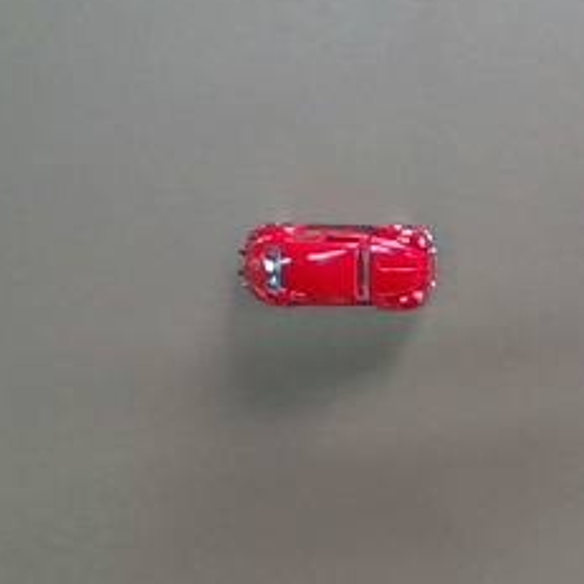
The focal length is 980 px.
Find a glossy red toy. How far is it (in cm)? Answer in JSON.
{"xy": [294, 264], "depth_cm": 53.9}
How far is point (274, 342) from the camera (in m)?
0.58
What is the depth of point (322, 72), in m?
0.55
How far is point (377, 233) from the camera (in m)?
0.55
